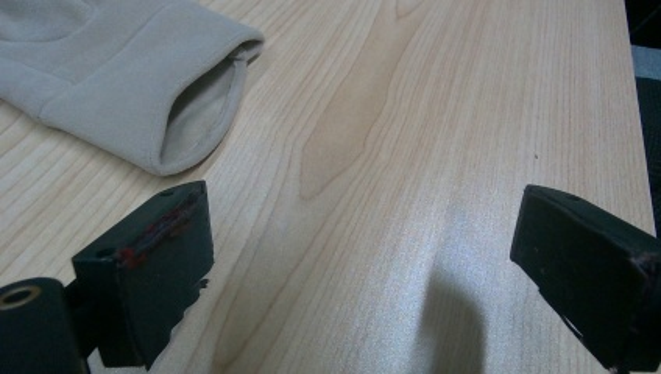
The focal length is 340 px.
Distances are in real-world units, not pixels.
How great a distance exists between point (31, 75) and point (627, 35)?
31.4 centimetres

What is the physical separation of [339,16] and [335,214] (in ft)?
0.403

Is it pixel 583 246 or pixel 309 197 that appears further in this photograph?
pixel 309 197

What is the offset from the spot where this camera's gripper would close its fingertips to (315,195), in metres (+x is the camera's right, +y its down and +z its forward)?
(-0.015, -0.004, 0.012)

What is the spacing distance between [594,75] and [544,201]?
0.476 ft

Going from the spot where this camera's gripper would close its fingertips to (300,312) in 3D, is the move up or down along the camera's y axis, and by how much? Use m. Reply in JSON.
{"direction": "down", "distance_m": 0.031}

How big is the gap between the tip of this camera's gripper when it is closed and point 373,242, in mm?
13

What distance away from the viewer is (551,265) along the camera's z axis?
7.9 cm

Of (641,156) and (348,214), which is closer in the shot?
(348,214)

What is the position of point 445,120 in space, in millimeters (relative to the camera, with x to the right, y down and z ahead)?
(51, -30, 151)

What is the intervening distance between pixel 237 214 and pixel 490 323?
0.296ft

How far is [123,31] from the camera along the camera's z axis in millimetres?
163

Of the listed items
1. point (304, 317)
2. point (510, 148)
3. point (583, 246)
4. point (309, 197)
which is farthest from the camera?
point (510, 148)

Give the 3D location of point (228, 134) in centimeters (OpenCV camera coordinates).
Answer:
(-4.2, -2.1, 13.7)

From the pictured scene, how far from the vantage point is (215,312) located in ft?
0.332

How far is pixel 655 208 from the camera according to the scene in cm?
14.3

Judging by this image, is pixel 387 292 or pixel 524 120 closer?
pixel 387 292

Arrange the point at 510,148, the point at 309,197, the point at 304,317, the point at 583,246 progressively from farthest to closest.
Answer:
the point at 510,148, the point at 309,197, the point at 304,317, the point at 583,246

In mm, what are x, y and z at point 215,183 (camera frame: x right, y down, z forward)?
(-42, -2, 125)

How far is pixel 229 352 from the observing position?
3.76 inches

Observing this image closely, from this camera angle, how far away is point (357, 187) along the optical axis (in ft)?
0.421

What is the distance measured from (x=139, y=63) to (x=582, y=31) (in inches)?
9.55

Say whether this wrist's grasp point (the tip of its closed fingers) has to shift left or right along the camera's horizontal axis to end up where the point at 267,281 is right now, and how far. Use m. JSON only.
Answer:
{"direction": "left", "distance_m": 0.030}

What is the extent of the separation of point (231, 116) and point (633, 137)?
0.599ft

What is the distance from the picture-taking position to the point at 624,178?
0.465 feet

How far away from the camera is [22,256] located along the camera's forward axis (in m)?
0.105

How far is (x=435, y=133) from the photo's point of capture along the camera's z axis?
0.146 meters
